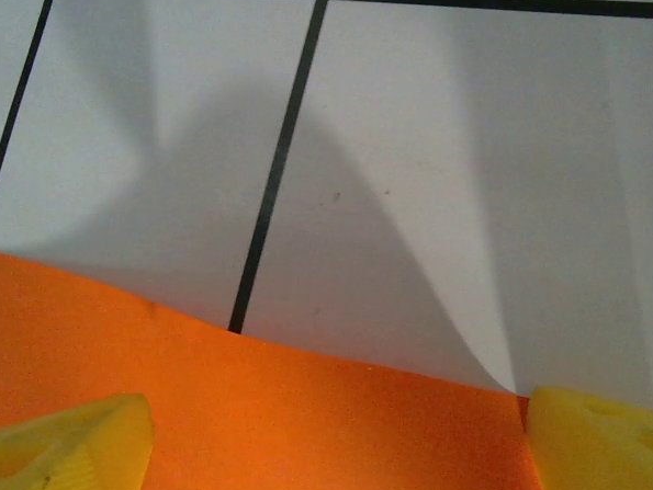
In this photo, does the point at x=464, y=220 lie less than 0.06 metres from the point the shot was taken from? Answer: No
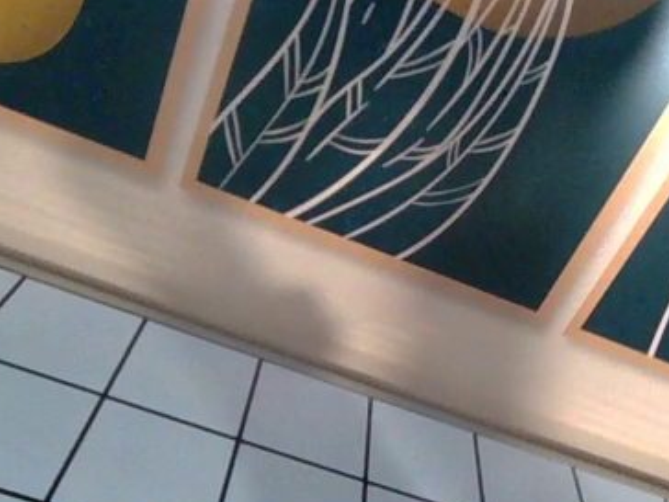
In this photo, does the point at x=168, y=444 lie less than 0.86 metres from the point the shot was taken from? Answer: Yes
